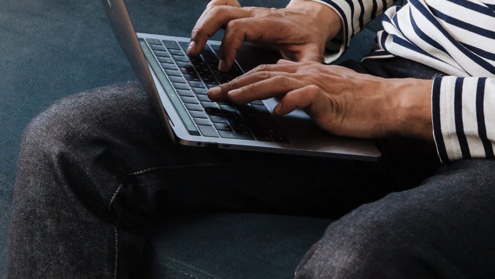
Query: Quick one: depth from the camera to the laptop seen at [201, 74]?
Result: 102.1 centimeters.
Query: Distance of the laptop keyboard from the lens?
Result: 96.5 centimeters.
